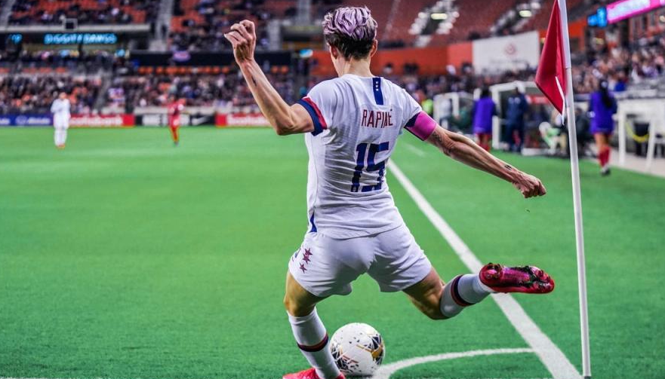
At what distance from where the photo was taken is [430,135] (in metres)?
4.34

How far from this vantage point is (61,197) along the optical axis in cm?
1549

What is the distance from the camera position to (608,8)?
41691 millimetres

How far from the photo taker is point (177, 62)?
65.2 metres

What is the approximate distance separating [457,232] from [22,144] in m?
26.6

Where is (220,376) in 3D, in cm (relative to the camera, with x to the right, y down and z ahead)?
(-68, 114, 516)

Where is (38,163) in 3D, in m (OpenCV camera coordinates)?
(-8.30, -0.75, 23.85)

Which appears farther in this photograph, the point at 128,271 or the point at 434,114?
the point at 434,114

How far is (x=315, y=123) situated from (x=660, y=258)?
6.68 meters

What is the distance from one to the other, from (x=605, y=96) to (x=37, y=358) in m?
16.3

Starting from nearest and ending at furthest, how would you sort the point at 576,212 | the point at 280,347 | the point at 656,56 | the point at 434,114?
the point at 576,212
the point at 280,347
the point at 656,56
the point at 434,114

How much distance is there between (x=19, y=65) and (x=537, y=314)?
60268 mm

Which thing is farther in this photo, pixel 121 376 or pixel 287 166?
pixel 287 166

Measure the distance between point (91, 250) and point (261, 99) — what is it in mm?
6874

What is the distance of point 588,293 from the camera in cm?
761

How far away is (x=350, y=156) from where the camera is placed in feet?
13.2

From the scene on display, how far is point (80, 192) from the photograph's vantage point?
16420mm

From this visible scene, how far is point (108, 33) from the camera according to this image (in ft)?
215

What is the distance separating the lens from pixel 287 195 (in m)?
16.0

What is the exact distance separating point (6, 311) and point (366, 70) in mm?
4259

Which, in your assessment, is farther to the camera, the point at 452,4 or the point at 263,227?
the point at 452,4

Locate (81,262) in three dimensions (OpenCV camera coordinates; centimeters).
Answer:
(-271, 79, 912)

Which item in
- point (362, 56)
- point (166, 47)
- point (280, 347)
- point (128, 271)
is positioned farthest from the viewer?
point (166, 47)
